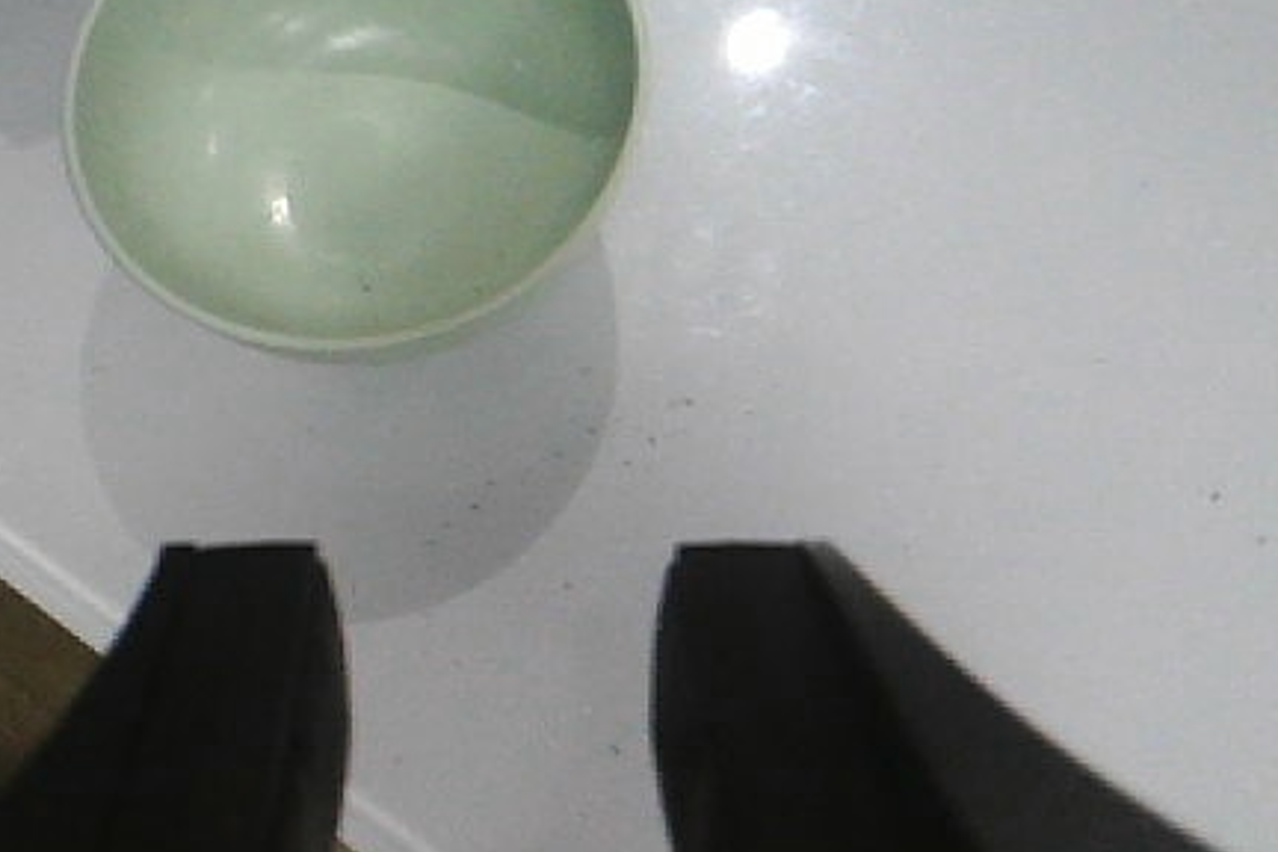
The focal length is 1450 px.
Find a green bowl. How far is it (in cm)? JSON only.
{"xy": [350, 102], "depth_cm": 37.9}
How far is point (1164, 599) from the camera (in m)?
0.328
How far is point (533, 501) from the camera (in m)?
0.349
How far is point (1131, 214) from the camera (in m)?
0.366
